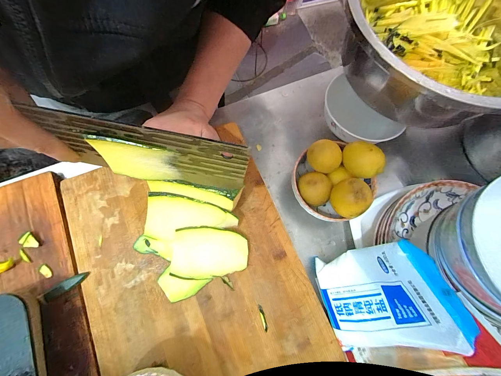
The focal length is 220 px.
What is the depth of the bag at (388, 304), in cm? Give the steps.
Edge pixels: (324, 305), (473, 317)
Physical size ≈ 17.0 cm
Size in the image = √((473 − 324)² + (317 − 305)²) = 149 px
Distance = focal length × physical size ÷ size in the image = 220 × 17.0 ÷ 149 = 25.1 cm
